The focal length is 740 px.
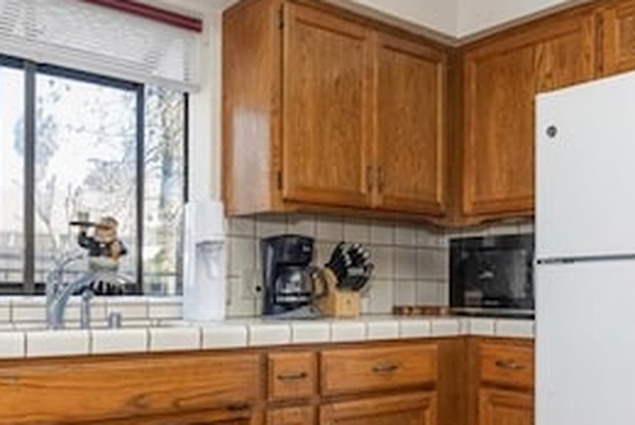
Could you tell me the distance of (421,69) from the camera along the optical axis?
315cm

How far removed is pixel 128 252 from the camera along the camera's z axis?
268cm

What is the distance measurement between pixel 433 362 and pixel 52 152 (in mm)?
1522

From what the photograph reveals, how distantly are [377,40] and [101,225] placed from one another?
53.2 inches

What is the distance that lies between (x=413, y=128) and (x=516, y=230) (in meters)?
0.64

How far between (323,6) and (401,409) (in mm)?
1483

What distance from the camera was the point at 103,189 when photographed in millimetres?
2655

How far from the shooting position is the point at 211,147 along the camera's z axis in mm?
2848

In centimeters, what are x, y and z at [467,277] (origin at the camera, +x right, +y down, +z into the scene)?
(67, 30, 335)

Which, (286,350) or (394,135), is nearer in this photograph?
(286,350)

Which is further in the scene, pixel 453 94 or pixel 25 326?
pixel 453 94

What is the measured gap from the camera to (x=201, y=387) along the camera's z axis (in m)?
2.00

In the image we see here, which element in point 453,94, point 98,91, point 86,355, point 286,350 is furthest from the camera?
point 453,94

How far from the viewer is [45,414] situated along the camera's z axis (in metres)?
1.70

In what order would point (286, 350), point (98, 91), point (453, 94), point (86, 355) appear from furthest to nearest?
point (453, 94) > point (98, 91) > point (286, 350) > point (86, 355)

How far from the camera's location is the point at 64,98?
260cm

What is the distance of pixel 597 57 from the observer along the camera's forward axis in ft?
9.21

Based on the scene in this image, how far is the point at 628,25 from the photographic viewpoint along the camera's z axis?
2.73m

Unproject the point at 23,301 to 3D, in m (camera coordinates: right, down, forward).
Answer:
(-0.93, 0.28, 2.27)

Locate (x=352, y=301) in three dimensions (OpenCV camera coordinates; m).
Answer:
(0.13, 0.36, 2.90)

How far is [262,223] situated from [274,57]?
2.17 ft

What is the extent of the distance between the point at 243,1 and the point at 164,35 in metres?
0.32

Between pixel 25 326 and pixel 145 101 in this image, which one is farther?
pixel 145 101
